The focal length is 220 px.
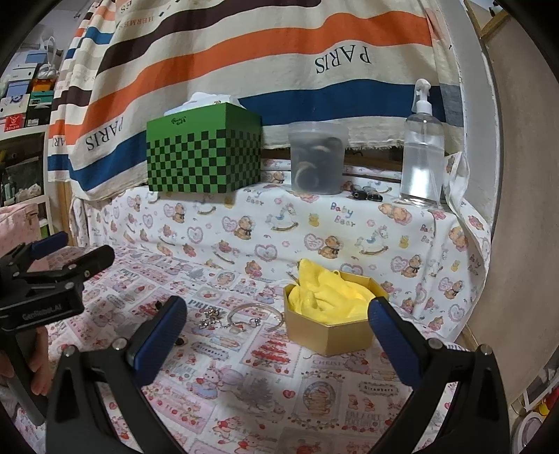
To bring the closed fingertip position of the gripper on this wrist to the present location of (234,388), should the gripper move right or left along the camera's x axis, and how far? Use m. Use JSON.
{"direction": "left", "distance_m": 0.040}

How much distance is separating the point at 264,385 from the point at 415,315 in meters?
0.242

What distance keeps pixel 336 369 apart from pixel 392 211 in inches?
8.06

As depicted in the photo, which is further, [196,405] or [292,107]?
[292,107]

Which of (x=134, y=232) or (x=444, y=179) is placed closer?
(x=444, y=179)

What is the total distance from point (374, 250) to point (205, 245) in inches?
10.66

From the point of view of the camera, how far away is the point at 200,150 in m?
0.280

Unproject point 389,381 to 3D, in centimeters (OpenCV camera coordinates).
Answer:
(11.2, 14.6, 15.5)

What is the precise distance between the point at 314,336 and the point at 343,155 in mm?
247

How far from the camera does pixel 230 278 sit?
1.116 ft

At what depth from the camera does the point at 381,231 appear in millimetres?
262

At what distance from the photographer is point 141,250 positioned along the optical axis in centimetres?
42.2

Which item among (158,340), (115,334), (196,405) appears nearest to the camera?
(158,340)

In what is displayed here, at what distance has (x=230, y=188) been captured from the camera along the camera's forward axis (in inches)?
11.89

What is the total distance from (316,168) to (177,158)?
0.216 m

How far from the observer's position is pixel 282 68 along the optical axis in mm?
301

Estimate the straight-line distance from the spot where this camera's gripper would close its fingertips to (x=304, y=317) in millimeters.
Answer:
84

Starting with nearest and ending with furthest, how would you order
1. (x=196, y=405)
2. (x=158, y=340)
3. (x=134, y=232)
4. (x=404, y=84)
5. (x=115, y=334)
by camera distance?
(x=158, y=340), (x=196, y=405), (x=115, y=334), (x=404, y=84), (x=134, y=232)

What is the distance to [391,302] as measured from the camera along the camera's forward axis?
11.44 inches

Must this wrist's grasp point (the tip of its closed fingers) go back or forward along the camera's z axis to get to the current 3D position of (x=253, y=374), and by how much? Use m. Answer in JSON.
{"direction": "forward", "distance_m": 0.041}

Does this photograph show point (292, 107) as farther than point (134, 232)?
No

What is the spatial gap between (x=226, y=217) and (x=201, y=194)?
0.060m

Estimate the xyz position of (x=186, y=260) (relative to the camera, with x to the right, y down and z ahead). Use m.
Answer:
(-0.183, 0.048, 0.395)

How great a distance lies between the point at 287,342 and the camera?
8.47 inches

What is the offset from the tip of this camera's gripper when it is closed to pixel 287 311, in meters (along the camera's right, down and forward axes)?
(0.008, 0.043, 0.086)

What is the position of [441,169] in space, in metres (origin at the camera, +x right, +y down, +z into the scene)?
(0.248, -0.101, 0.245)

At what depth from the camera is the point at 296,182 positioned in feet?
1.019
